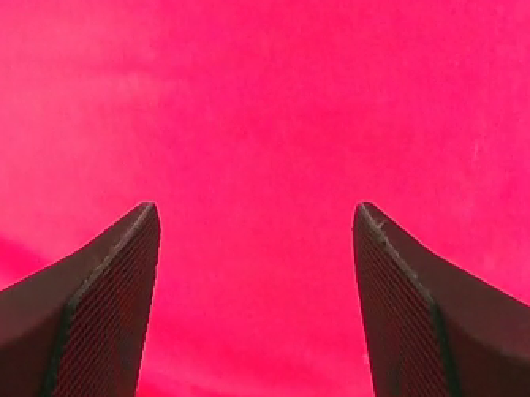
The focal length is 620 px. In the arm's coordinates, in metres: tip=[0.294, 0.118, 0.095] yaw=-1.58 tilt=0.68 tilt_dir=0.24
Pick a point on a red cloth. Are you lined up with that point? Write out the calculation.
Red cloth: at (454, 2)
Where the gripper would land if lowered vertically: (303, 140)
Gap right in the picture ≈ 0.051 m
Gap up in the picture ≈ 0.049 m
Picture right, in the arm's axes = (cos(yaw), sin(yaw)) = (cos(-1.58), sin(-1.58)) = (-0.009, -1.000)
Picture up, in the arm's axes = (-sin(yaw), cos(yaw)) = (1.000, -0.009)
Move = gap right × picture right + gap up × picture up = 0.051 × (-0.009, -1.000) + 0.049 × (1.000, -0.009) = (0.049, -0.051) m
Goal = tip + move = (0.294, 0.118) + (0.049, -0.051) = (0.343, 0.067) m
Length of the move = √(0.049² + (-0.051)²) = 0.071 m
Lined up (within 0.02 m)? 0.071 ≥ 0.02, so no
